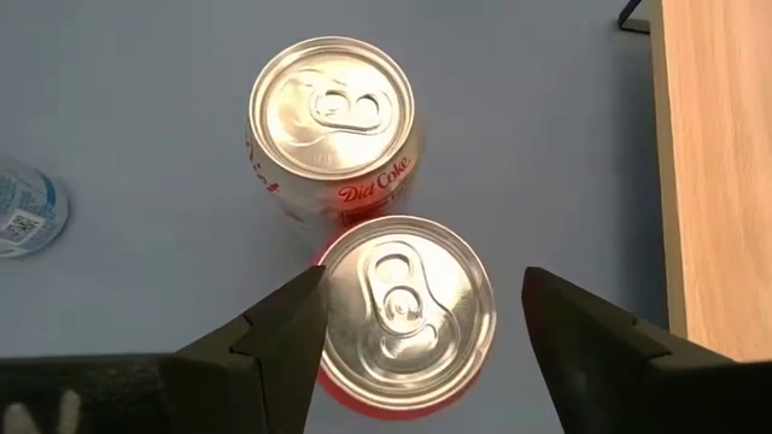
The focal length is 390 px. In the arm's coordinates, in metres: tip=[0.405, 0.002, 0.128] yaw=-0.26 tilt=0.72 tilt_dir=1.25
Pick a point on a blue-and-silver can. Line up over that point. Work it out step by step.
Blue-and-silver can: pixel (33, 197)
Going straight down, the gripper lands at: (428, 285)
Error right in the picture ≈ -0.200 m
Error up in the picture ≈ 0.063 m
Picture right, in the arm's axes = (cos(yaw), sin(yaw)) = (cos(-0.26), sin(-0.26)) = (0.966, -0.257)
Picture up, in the arm's axes = (-sin(yaw), cos(yaw)) = (0.257, 0.966)
Move = error right · picture right + error up · picture up = -0.200 · (0.966, -0.257) + 0.063 · (0.257, 0.966) = (-0.177, 0.112) m
Goal = tip + move = (0.405, 0.002) + (-0.177, 0.112) = (0.228, 0.114) m
Length of the move = √((-0.177)² + 0.112²) = 0.209 m
Lined up before the move (within 0.02 m)? 0.209 ≥ 0.02, so no
